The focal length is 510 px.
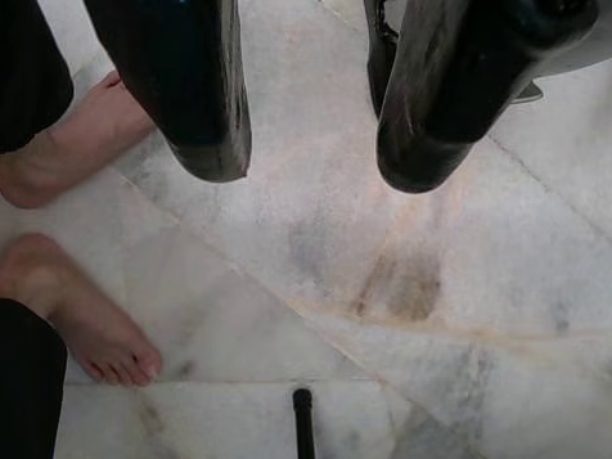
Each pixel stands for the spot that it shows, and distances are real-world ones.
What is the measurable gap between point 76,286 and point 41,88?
9.80 inches

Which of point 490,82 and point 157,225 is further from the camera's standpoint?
point 157,225

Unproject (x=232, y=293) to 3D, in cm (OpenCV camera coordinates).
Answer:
(-9.2, 8.0, 64.1)

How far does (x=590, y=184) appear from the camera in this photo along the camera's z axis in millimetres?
635

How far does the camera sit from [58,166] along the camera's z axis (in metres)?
0.546

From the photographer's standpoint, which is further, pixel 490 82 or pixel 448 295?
pixel 448 295

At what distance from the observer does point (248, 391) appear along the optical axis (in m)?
0.652

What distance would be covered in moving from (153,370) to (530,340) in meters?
0.477

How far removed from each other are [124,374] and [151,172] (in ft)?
0.827

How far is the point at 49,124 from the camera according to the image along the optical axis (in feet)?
1.509

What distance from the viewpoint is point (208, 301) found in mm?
642

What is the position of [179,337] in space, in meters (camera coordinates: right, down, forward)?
(-0.159, 0.136, 0.645)

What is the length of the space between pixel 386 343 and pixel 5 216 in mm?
499

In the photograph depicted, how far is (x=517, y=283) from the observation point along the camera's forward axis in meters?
0.644

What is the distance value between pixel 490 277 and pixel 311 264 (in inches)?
8.87

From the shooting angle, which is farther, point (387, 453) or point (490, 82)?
point (387, 453)

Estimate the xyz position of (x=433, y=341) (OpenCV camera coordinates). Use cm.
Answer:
(16.3, 14.1, 64.9)

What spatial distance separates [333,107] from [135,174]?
0.842 ft

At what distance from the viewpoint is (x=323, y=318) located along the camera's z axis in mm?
645

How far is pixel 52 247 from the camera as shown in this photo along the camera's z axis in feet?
2.008

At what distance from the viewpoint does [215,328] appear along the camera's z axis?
25.37 inches
